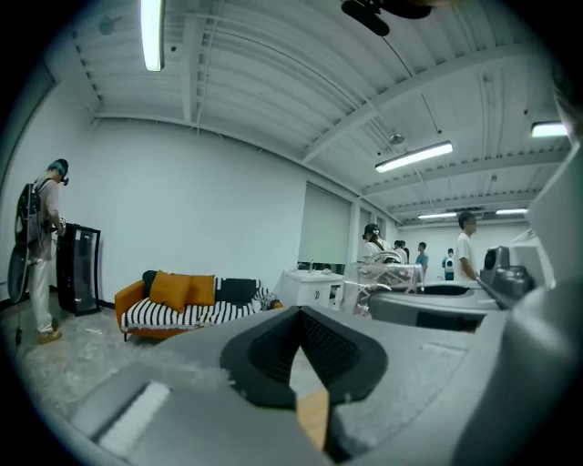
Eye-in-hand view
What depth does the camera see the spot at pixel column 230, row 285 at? 1.6 m
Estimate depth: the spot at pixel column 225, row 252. 1.7 m
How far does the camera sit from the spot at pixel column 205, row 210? 1.6 m
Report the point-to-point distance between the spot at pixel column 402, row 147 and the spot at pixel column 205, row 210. 2.9 m
